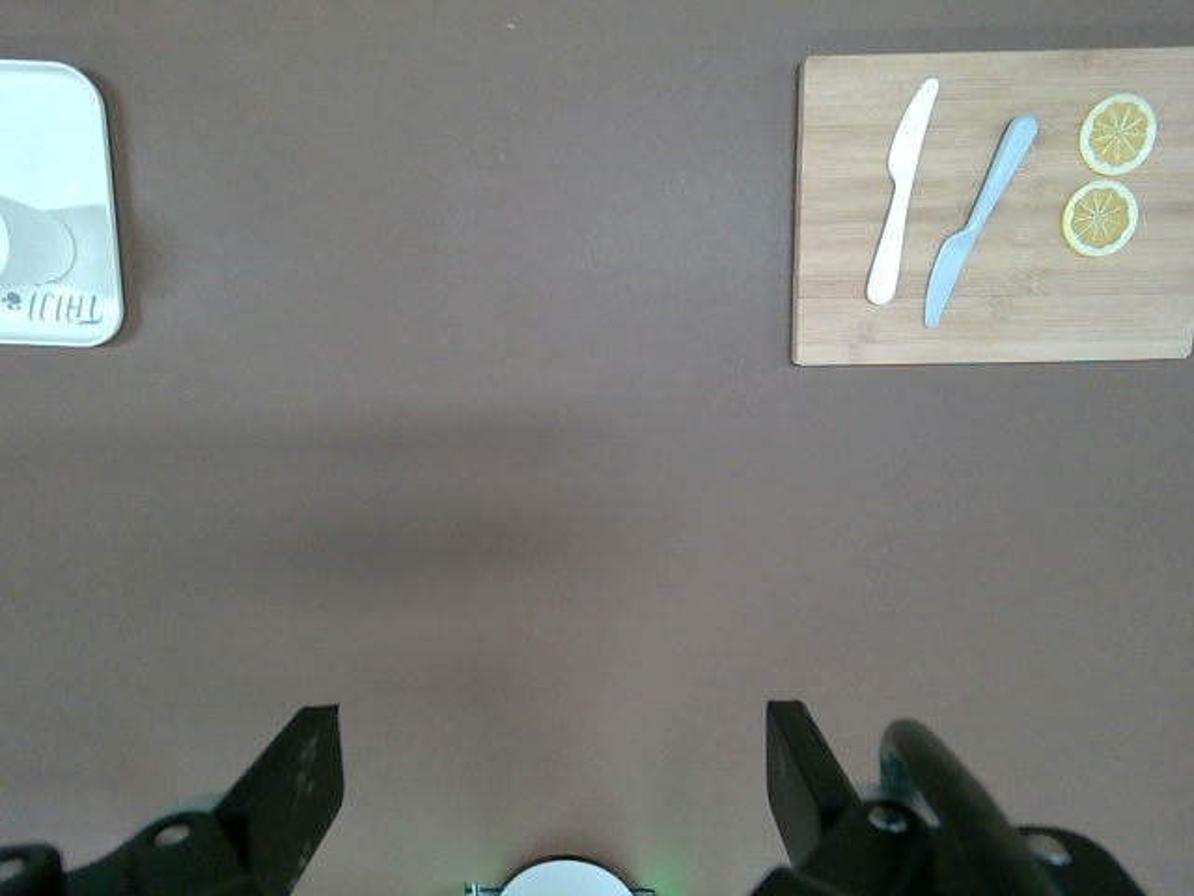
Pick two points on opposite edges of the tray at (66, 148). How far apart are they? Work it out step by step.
True span ~ 22.0 cm
Edges: (62, 64), (62, 346)
Span in the image = 346 - 64 = 282 px
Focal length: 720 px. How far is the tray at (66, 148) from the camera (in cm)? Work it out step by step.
Depth = focal length * true span / span in the image = 720 * 22.0 / 282 = 56.2 cm
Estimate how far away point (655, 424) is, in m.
0.624
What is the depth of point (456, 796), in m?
0.694
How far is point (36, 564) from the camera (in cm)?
64.9
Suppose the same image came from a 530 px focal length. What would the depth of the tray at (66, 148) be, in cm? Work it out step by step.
Depth = focal length * true span / span in the image = 530 * 22.0 / 282 = 41.3 cm
